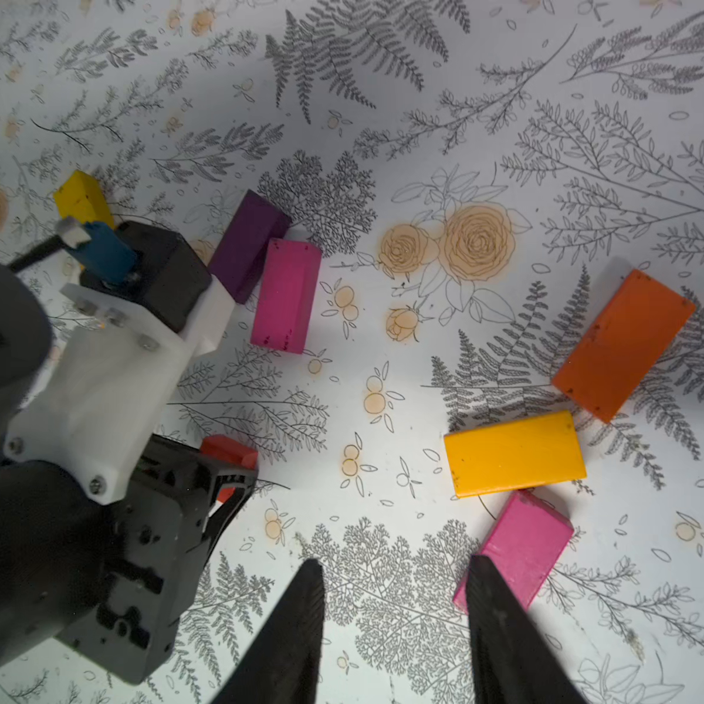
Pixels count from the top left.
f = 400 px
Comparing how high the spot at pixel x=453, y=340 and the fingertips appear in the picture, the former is higher.
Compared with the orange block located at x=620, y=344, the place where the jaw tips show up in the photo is lower.
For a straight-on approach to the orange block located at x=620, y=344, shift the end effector 0.10 metres right and 0.01 metres up.
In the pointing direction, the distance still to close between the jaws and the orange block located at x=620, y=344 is 0.10 metres.
